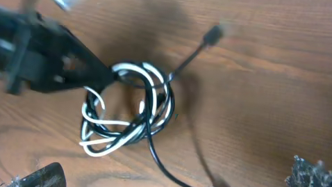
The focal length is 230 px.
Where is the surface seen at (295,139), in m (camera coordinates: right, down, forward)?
(0.145, 0.052, 0.245)

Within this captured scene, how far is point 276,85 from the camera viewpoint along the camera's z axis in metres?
0.281

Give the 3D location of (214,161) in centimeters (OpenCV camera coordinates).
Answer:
(5.7, 8.0, 25.9)

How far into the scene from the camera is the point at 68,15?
0.474 meters

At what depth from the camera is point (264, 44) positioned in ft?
1.027

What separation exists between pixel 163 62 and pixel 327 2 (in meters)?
0.248

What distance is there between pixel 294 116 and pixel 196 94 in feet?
0.401

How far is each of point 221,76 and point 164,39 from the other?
0.389ft

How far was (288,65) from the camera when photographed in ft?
0.947

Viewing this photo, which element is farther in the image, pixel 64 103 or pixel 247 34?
pixel 64 103

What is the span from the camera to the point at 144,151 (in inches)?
11.41

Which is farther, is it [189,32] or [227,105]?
[189,32]

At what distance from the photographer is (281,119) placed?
0.851 feet

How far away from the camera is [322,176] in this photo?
7.1cm

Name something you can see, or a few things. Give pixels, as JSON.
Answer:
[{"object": "cables", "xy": [130, 112]}]

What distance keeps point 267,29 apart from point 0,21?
315 mm

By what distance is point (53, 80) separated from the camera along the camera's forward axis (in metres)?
0.230

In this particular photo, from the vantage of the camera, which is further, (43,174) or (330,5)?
(330,5)
